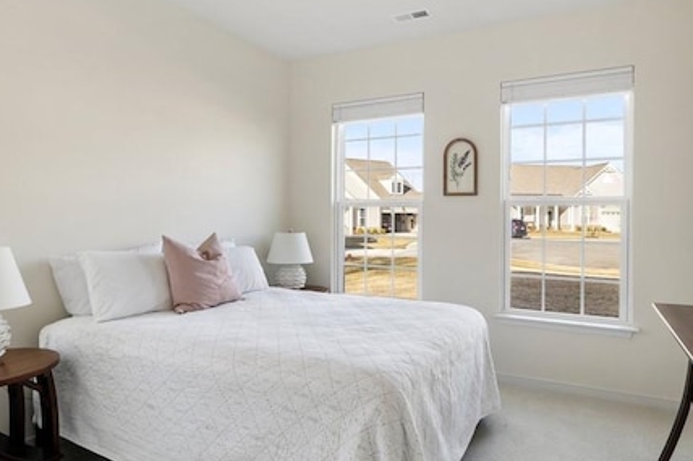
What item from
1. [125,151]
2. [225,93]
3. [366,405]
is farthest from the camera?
[225,93]

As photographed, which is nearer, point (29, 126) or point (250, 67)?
point (29, 126)

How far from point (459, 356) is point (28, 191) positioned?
7.96ft

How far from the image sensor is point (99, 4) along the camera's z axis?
2940mm

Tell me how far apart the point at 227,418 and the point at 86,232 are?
66.3 inches

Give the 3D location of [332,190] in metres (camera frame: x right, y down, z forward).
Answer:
(-0.11, -0.37, 4.33)

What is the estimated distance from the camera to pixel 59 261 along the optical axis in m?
2.67

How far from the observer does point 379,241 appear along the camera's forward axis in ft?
13.7

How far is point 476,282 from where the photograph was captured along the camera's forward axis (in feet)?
11.9

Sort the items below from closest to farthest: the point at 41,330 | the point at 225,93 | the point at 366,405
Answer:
1. the point at 366,405
2. the point at 41,330
3. the point at 225,93

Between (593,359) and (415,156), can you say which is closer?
(593,359)

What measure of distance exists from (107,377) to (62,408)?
1.36ft

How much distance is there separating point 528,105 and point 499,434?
2.39 m

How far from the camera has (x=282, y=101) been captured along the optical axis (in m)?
4.47

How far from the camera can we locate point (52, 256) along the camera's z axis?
2680 millimetres

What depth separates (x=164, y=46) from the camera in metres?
3.32

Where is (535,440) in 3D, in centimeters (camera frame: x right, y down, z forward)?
(108, 120, 254)

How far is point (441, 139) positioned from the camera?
3780 millimetres

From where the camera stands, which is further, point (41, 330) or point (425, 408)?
point (41, 330)

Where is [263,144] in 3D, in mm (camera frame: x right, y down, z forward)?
(-735, -766, 4222)

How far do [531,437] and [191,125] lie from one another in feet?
10.2

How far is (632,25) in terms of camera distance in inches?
122

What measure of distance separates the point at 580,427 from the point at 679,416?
76cm
